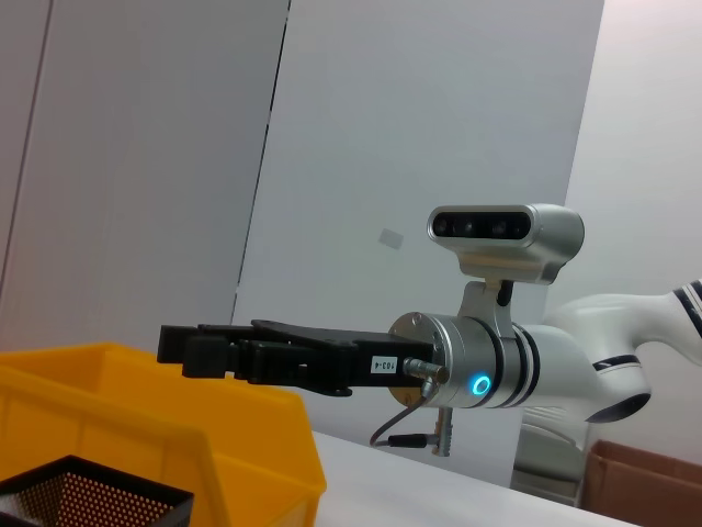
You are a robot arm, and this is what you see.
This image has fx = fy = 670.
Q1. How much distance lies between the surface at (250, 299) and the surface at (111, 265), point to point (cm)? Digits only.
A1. 28.7

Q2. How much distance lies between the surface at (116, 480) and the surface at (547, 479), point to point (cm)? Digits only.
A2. 231.1

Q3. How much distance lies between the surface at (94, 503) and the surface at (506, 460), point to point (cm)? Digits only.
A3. 60.3

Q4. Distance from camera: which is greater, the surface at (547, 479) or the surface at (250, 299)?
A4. surface at (547, 479)

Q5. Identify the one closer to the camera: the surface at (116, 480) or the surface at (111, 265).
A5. surface at (116, 480)

